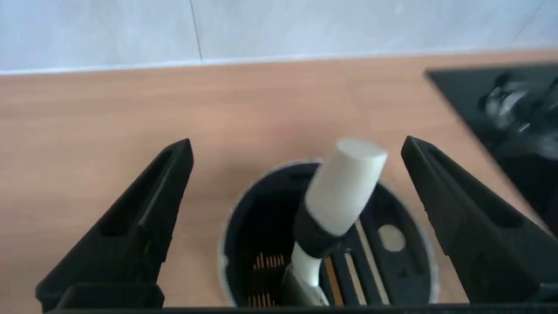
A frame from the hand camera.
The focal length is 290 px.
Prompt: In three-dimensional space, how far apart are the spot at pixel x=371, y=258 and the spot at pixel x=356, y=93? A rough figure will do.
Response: approximately 48 cm

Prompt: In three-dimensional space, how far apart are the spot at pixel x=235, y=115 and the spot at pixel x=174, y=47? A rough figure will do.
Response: approximately 23 cm

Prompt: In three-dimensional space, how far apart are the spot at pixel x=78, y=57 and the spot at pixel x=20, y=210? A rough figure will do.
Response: approximately 36 cm

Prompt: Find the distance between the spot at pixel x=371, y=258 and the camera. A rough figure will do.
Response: approximately 19 cm

